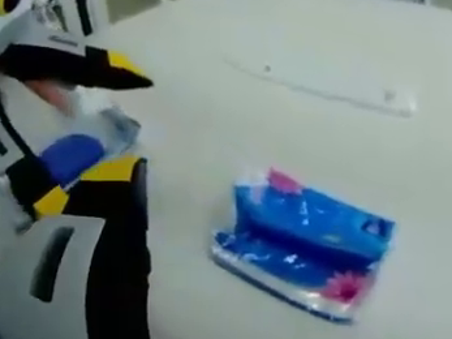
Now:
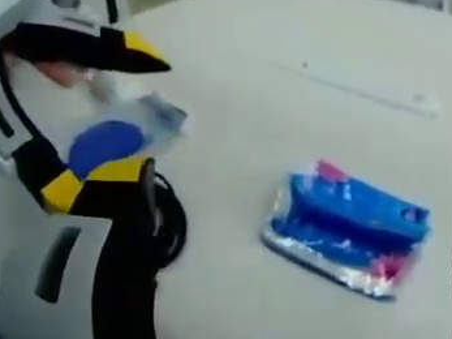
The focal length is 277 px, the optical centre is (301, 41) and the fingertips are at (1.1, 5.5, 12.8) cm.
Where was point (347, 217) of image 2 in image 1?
[297, 233]
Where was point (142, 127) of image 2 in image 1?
[102, 139]
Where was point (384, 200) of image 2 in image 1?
[344, 212]
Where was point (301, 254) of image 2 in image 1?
[250, 272]
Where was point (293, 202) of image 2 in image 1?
[239, 216]
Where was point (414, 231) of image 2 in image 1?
[372, 250]
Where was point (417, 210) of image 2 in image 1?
[381, 222]
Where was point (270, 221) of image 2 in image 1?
[215, 235]
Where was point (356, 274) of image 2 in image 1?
[311, 295]
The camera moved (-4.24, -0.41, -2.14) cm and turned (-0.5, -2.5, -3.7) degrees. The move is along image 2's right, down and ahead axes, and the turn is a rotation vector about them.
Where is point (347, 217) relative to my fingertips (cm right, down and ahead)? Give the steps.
Match in image 1: (297, 233)
Lens distortion: too large to triangulate
Depth ≈ 19.4 cm
Right of the camera ≈ 3.8 cm
Down from the camera ≈ 14.5 cm
From the fingertips = (right, down, depth) − fingertips = (3.8, 14.5, 19.4) − (1.1, 5.5, 12.8) = (2.7, 9.0, 6.6) cm
Would closing now pinch that exact spot? no
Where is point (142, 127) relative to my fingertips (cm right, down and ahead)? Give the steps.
Match in image 1: (102, 139)
Lens distortion: too large to triangulate
Depth ≈ 29.0 cm
Right of the camera ≈ -19.6 cm
Down from the camera ≈ 10.5 cm
From the fingertips = (right, down, depth) − fingertips = (-19.6, 10.5, 29.0) − (1.1, 5.5, 12.8) = (-20.7, 5.0, 16.2) cm
Would closing now pinch that exact spot? no
